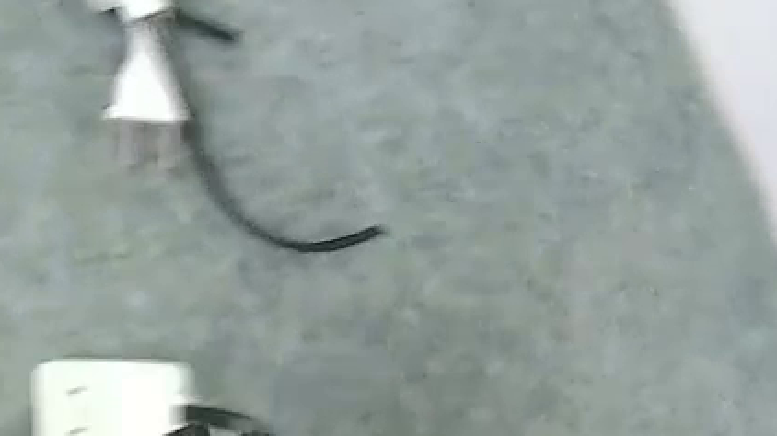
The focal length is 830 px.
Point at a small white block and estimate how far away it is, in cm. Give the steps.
Position in the image: (98, 411)
Endpoints: (32, 411), (183, 411)
Span in pixels = 183 - 32 = 151 px
Actual span ≈ 4.8 cm
Depth = focal length · actual span / span in pixels = 830 · 4.8 / 151 = 26.4 cm
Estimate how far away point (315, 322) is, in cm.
30.4
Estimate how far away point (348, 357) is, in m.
0.311
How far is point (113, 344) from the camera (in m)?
0.275
